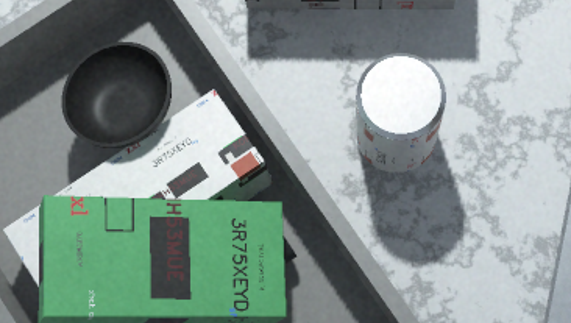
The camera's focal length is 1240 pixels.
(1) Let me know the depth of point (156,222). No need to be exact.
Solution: 90 cm
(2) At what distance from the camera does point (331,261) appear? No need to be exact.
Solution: 100 cm
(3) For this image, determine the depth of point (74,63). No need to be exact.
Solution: 105 cm
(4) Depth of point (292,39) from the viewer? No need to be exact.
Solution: 105 cm
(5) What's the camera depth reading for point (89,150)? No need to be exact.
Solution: 103 cm
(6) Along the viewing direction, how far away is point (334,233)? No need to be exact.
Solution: 95 cm
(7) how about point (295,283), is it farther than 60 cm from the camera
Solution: Yes
